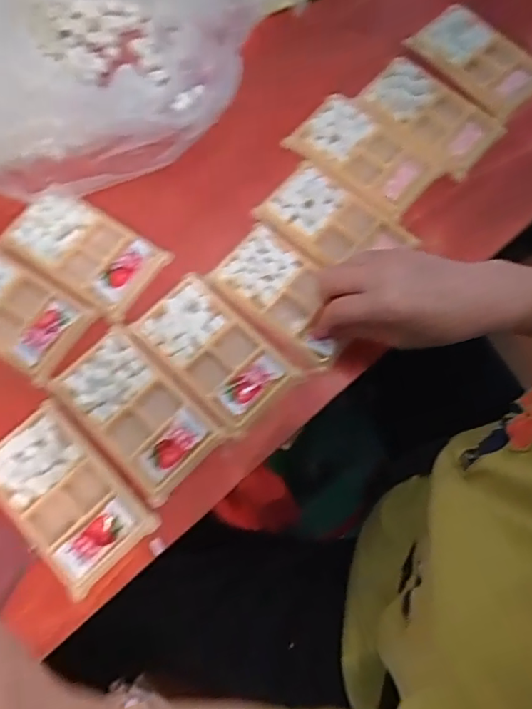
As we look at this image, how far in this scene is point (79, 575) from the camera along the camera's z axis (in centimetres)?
42.7

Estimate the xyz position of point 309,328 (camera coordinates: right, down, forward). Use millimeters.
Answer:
(37, -22, 491)

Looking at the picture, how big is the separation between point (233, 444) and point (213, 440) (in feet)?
0.057

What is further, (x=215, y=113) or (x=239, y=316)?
(x=215, y=113)

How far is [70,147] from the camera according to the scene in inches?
20.80

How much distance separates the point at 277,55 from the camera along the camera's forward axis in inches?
22.30

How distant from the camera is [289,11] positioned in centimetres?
62.5

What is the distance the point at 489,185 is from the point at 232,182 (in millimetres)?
251

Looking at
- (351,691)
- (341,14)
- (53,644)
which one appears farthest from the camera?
(341,14)

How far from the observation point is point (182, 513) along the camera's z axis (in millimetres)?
452

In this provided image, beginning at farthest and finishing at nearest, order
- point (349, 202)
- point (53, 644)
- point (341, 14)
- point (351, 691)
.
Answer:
point (341, 14)
point (349, 202)
point (351, 691)
point (53, 644)

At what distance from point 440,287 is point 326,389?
12.8cm

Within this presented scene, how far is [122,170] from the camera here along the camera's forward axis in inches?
21.51

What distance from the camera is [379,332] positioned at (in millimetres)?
446

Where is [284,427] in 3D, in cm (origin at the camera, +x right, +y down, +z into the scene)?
(1.5, 6.1, 47.2)

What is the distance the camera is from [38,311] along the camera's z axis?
495mm

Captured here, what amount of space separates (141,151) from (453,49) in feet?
1.140

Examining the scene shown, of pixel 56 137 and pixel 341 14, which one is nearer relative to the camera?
pixel 56 137

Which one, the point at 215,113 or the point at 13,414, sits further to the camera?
the point at 215,113

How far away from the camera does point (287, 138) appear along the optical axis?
0.564 meters

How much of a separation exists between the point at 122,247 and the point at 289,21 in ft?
1.041

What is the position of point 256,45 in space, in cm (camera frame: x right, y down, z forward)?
(-0.9, -30.3, 55.7)

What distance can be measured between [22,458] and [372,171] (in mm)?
404
